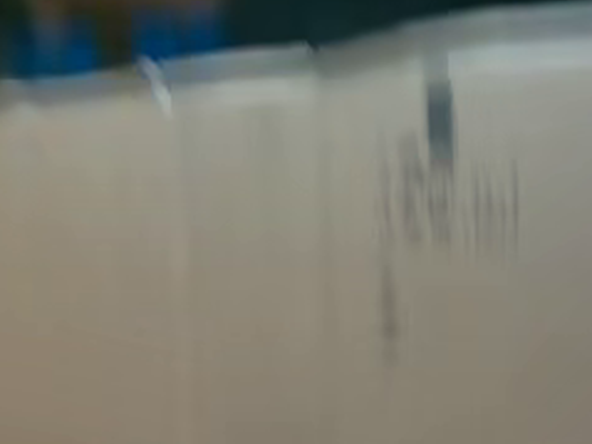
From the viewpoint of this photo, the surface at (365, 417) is 27.5 inches away.
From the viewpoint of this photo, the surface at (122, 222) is 29.7 inches away.
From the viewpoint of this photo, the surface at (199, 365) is 29.0 inches away.
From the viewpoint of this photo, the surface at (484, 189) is 26.5 inches away.
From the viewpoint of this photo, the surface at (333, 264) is 27.8 inches away.
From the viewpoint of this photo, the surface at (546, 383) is 26.1 inches away.
